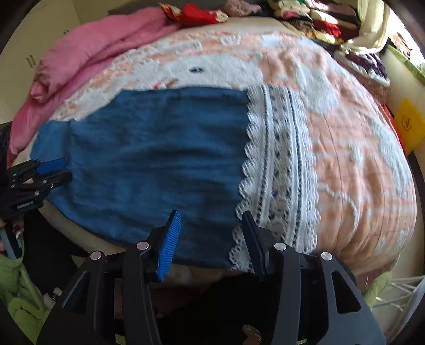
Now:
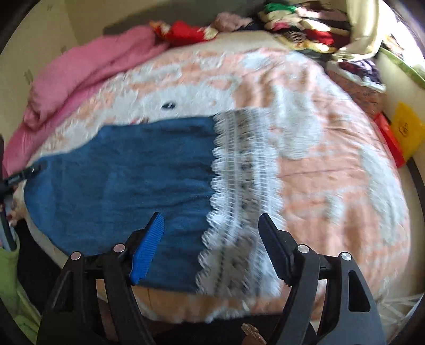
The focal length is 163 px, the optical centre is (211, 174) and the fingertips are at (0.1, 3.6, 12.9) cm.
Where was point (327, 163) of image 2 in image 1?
[344, 121]
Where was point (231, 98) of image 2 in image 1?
[257, 68]
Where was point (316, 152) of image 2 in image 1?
[335, 112]
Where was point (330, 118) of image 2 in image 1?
[343, 92]
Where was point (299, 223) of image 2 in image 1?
[331, 161]
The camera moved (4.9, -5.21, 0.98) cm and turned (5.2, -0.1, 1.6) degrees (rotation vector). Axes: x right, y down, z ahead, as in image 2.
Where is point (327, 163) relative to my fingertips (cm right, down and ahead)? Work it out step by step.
Match in image 1: (344, 121)
Lens distortion: too large to triangulate
Estimated depth ≈ 16.3 cm
Right of the camera ≈ 14.2 cm
Down from the camera ≈ -1.4 cm
Offset = (right, down, depth) − fingertips = (14.2, -1.4, 16.3) − (0.1, 3.6, 12.9) = (14.1, -5.0, 3.4) cm
Between the fingers? no
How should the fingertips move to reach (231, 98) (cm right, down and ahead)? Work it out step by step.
Match in image 1: (257, 68)
Lens distortion: too large to triangulate
Estimated depth ≈ 26.7 cm
Right of the camera ≈ 3.6 cm
Down from the camera ≈ -13.4 cm
Offset = (right, down, depth) − fingertips = (3.6, -13.4, 26.7) − (0.1, 3.6, 12.9) = (3.5, -17.0, 13.8) cm
Between the fingers? no
